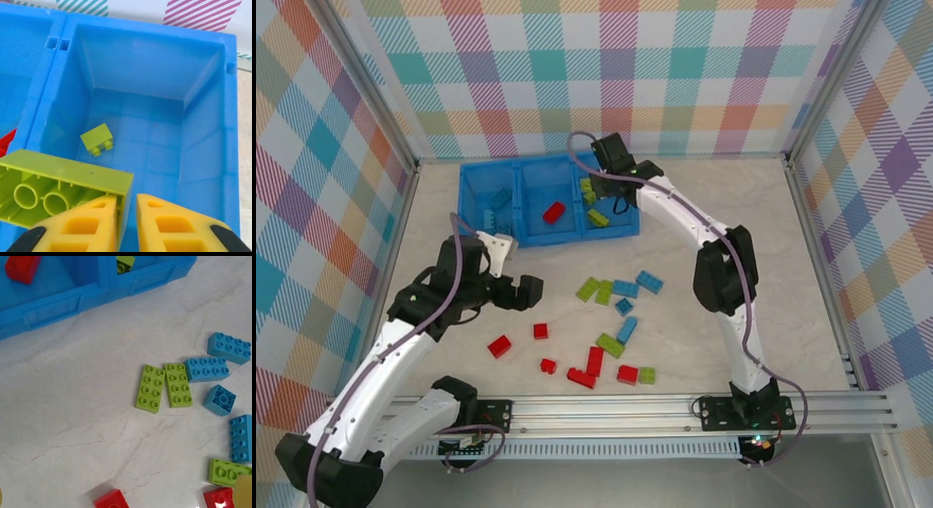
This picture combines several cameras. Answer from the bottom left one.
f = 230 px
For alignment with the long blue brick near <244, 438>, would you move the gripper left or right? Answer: right
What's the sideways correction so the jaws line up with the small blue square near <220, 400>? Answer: 14.5 cm right
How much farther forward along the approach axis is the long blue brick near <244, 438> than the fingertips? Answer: 18.5 cm
